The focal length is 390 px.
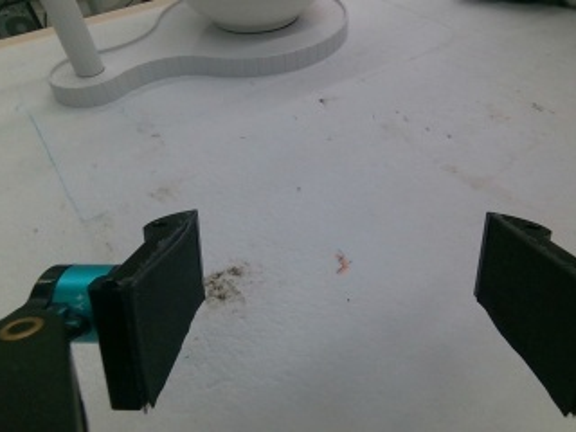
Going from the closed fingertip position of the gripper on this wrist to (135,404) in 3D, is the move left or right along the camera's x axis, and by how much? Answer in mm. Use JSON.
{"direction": "left", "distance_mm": 41}

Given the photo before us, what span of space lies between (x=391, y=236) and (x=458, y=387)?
2.98 inches

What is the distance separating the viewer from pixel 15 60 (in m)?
0.360

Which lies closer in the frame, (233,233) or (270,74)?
(233,233)

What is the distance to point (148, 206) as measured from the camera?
0.217 metres

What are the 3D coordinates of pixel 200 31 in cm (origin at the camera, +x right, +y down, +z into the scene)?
(-7.4, -15.7, 33.3)

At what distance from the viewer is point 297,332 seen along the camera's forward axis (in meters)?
0.161

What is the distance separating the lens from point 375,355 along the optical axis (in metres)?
0.152

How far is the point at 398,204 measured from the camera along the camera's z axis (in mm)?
209

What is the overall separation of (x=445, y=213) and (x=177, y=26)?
28.2cm

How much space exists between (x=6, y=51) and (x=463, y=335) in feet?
1.475

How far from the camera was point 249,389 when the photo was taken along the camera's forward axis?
14.6 centimetres

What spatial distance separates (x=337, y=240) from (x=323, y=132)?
9.5 centimetres

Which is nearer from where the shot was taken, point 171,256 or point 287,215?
point 171,256

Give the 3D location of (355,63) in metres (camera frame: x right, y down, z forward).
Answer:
(0.058, -0.130, 0.330)

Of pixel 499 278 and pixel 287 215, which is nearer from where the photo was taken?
pixel 499 278

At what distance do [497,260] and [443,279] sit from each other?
3.35 inches

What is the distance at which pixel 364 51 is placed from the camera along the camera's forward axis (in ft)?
1.131

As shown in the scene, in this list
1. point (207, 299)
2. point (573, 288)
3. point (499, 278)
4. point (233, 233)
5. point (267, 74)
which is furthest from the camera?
point (267, 74)

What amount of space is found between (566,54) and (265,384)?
36.8 cm

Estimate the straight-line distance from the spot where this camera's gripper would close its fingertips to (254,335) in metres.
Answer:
0.069

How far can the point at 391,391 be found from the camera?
0.466 feet

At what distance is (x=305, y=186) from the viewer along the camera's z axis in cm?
22.3

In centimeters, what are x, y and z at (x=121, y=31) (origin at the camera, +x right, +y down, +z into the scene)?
(-14.7, -16.4, 35.0)

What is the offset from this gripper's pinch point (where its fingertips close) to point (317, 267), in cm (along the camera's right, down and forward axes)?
(0.0, 1.6, 7.0)

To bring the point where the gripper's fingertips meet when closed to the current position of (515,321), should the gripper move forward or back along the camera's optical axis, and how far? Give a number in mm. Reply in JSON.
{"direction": "back", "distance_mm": 27}

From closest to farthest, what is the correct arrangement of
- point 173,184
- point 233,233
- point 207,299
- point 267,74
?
point 207,299 → point 233,233 → point 173,184 → point 267,74
